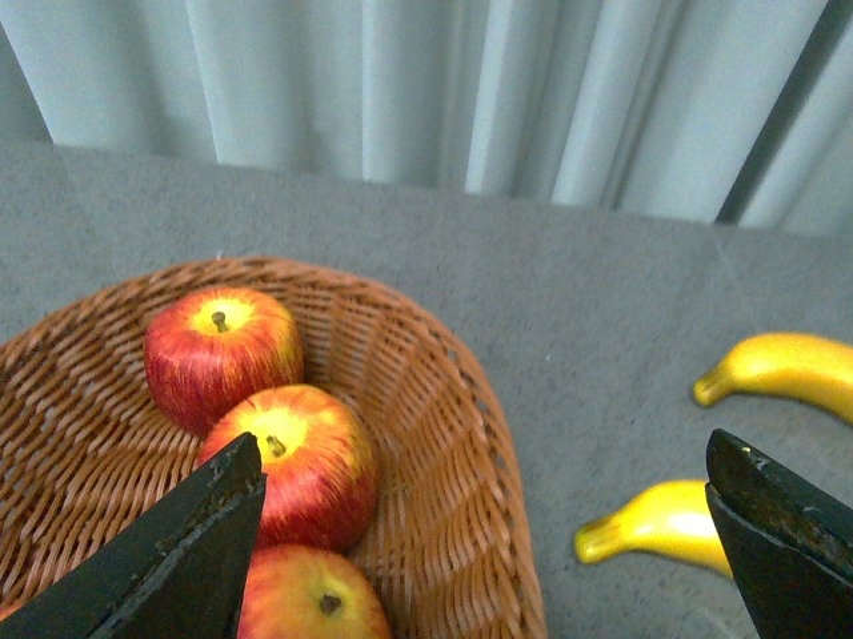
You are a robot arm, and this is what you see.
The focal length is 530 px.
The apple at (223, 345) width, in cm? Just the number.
6.9
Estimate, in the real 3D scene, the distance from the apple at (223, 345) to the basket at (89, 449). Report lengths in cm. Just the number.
9.9
